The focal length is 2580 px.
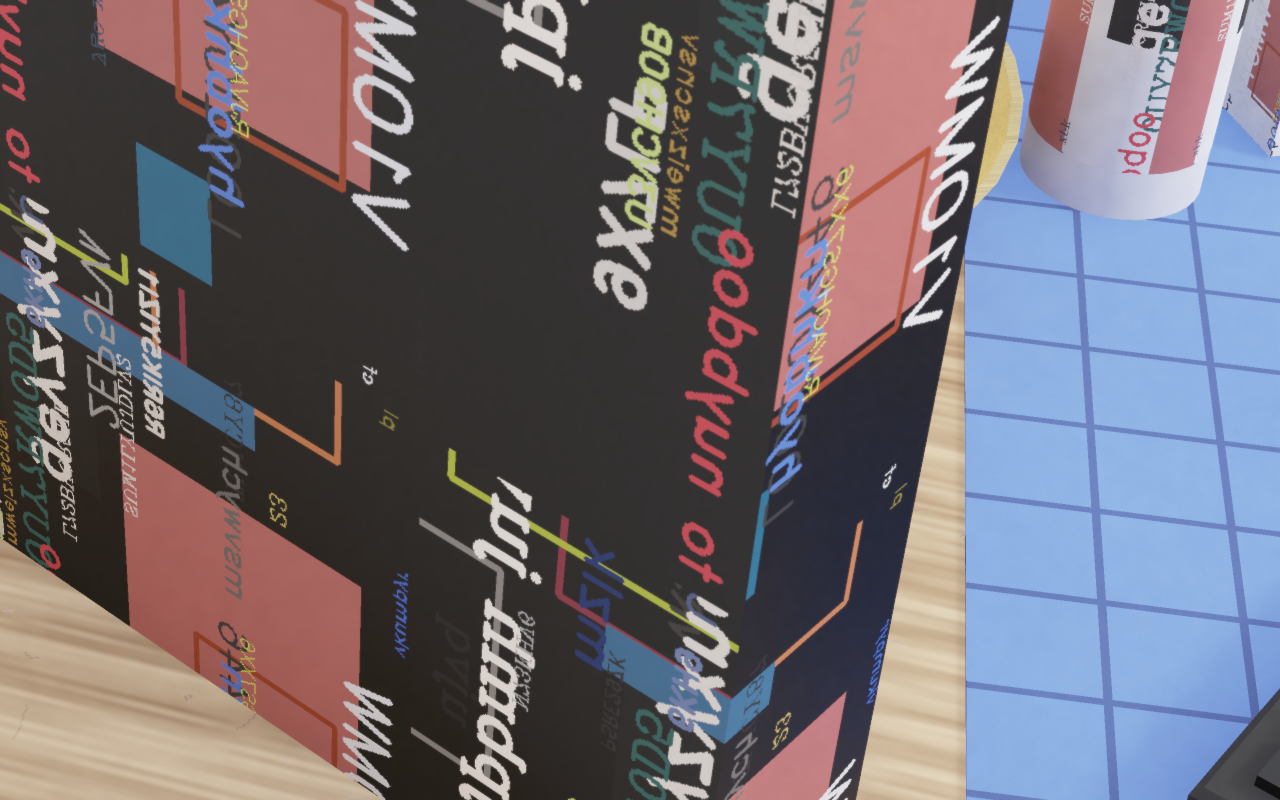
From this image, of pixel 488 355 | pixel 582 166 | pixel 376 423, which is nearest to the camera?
pixel 582 166

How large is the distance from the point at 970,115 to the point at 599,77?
0.061 metres

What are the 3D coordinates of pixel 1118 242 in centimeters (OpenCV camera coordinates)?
(13.0, -4.3, 70.0)

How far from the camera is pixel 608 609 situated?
17.51 inches

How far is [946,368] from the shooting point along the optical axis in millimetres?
650

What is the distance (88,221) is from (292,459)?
0.061 metres

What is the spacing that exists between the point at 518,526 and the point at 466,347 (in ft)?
0.114

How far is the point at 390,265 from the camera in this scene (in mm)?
439

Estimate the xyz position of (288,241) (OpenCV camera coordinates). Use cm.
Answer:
(-6.2, -2.8, 45.4)

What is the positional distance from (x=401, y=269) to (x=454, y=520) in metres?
0.050

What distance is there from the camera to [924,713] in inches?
21.79

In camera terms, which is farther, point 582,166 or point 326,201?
point 326,201

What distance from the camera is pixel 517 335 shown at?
0.427 meters

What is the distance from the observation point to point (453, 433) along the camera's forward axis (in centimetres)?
45.0

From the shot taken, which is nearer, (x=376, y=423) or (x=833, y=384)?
(x=833, y=384)

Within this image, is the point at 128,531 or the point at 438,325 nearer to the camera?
the point at 438,325

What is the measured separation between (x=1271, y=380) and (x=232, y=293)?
299mm

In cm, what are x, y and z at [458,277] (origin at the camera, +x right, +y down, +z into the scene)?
(-3.0, -2.0, 42.9)

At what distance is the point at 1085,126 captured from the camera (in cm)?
69.6

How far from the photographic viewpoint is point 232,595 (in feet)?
1.708

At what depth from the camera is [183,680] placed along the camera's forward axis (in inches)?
21.36

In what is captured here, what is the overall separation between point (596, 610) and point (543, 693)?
1.13 inches

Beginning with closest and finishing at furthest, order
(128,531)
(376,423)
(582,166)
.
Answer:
(582,166) < (376,423) < (128,531)
